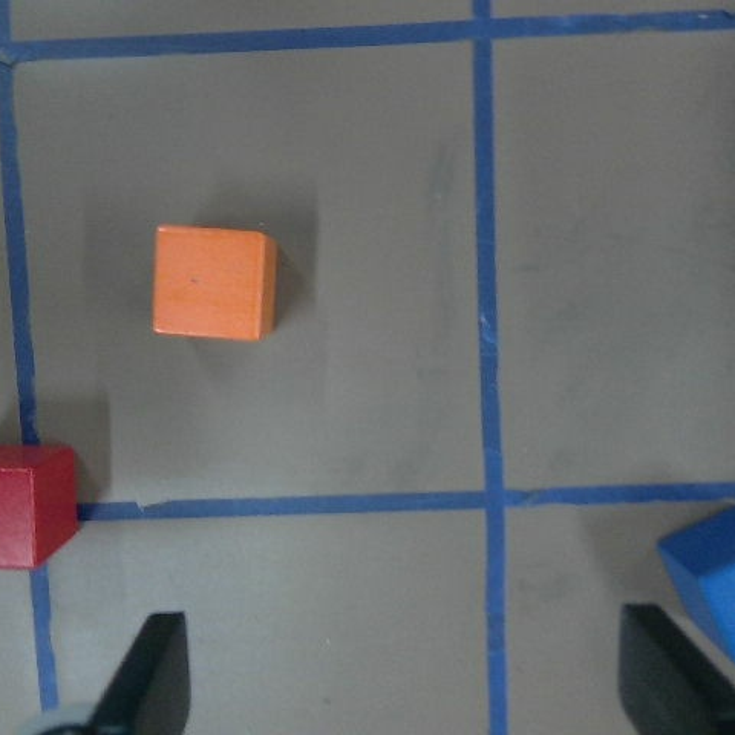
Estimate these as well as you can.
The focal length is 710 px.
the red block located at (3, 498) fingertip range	24.2 centimeters
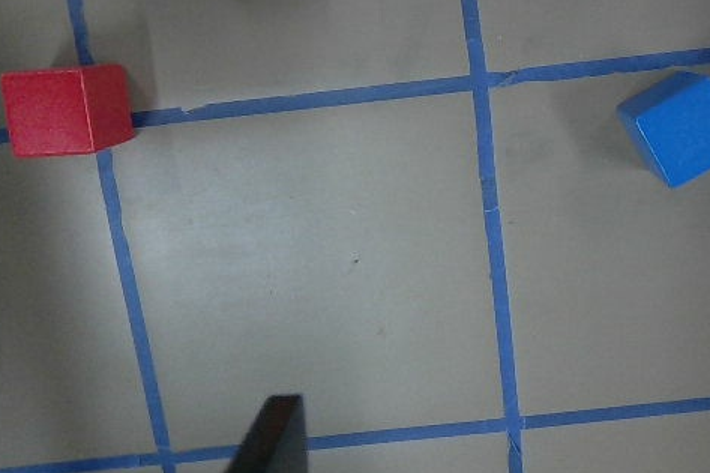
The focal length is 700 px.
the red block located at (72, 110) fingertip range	34.0 centimeters
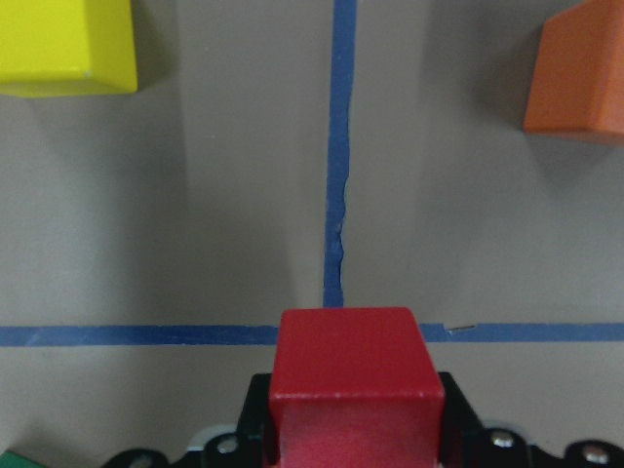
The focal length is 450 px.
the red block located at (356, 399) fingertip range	3.3 centimeters
